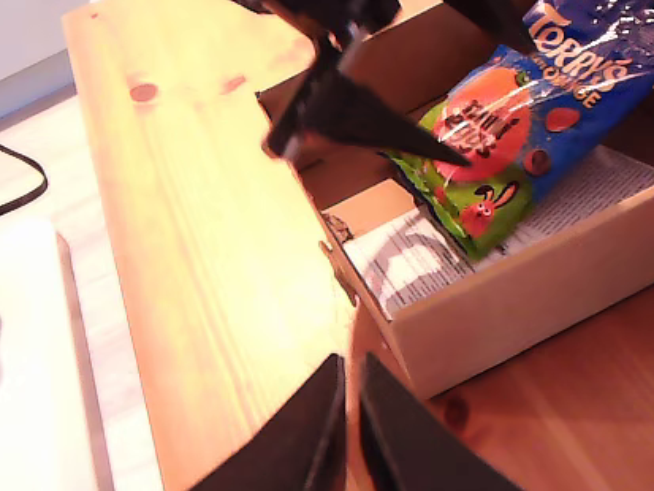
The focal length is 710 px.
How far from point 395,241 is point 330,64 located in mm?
127

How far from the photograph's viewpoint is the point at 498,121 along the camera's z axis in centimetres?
37.7

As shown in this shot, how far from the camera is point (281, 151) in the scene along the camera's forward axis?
0.321 m

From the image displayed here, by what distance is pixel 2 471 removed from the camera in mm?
373

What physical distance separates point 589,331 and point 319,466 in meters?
0.281

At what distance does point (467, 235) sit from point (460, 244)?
0.015 meters

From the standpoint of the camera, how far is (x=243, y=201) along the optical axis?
1.572ft

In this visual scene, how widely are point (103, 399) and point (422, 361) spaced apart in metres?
0.193

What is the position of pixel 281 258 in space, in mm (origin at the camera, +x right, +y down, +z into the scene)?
(-28, 8, 435)

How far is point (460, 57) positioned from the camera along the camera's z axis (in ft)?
1.549

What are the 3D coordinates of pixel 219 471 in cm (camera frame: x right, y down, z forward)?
(-1.3, 2.8, 9.0)

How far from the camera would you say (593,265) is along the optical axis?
313mm

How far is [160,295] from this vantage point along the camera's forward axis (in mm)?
444

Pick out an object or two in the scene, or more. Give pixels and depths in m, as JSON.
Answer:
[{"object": "desk", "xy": [189, 239], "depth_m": 0.469}]

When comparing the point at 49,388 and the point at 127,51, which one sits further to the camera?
the point at 127,51

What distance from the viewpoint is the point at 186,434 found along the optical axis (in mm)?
372

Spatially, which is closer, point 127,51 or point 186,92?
point 186,92

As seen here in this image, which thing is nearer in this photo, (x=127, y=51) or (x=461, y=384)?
(x=461, y=384)
